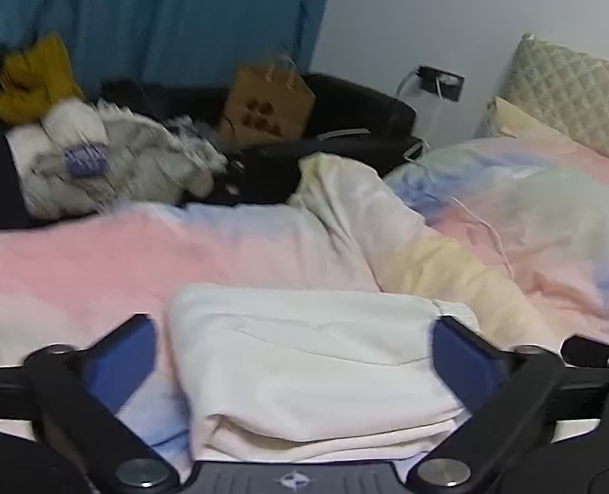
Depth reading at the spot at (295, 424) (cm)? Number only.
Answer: 49
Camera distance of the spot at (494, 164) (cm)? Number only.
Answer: 110
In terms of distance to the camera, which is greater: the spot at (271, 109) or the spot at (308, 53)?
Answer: spot at (308, 53)
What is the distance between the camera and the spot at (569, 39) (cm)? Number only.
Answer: 139
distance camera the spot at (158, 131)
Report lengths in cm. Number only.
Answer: 142
